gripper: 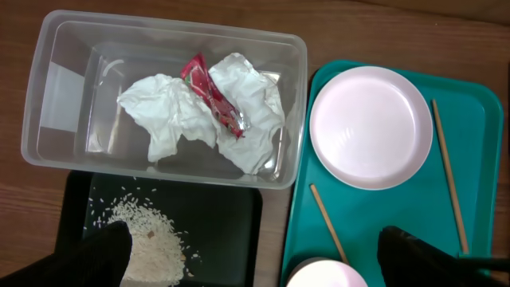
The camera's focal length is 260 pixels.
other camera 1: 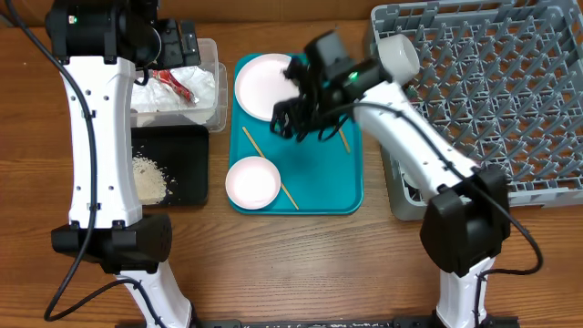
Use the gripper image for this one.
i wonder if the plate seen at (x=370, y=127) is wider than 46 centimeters no
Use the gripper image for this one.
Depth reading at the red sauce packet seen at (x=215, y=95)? ~36.7 centimeters
